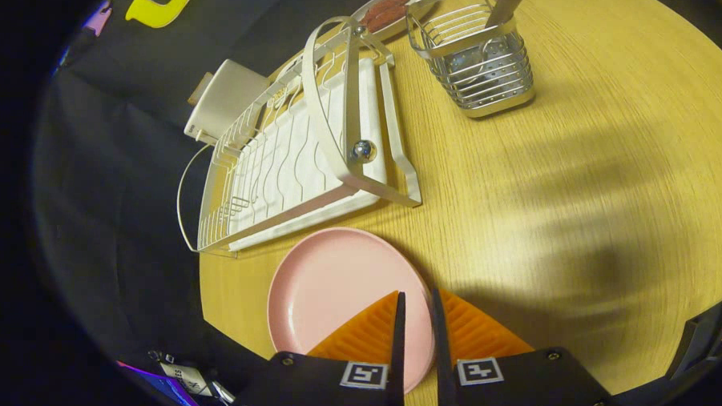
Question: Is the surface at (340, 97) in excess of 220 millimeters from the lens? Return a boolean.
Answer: true

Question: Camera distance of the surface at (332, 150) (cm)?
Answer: 14.8 centimeters

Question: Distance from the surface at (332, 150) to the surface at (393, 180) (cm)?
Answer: 10.0 centimeters

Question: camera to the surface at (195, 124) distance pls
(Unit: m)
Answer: 0.473 meters

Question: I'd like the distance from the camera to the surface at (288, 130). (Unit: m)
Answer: 0.415 meters

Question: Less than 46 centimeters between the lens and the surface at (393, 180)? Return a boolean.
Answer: true

